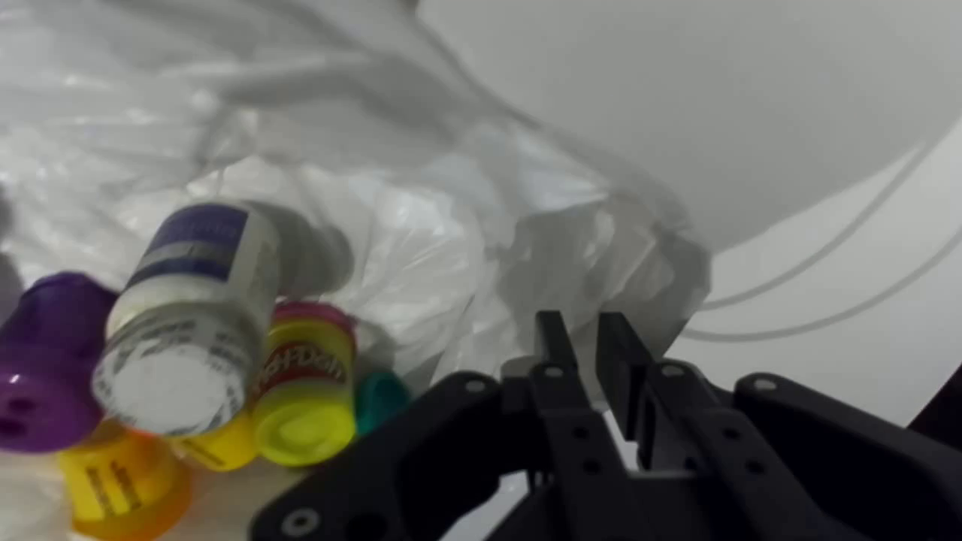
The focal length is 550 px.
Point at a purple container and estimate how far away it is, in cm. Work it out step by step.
Location: (51, 331)
Edges: (41, 452), (63, 273)
Size in the image = sqrt((63 - 41)^2 + (452 - 273)^2) = 180 px
Physical size ≈ 6.8 cm
Depth = focal length * physical size / size in the image = 550 * 6.8 / 180 = 20.8 cm
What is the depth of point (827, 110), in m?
0.24
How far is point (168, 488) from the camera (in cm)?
26.7
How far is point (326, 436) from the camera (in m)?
0.23
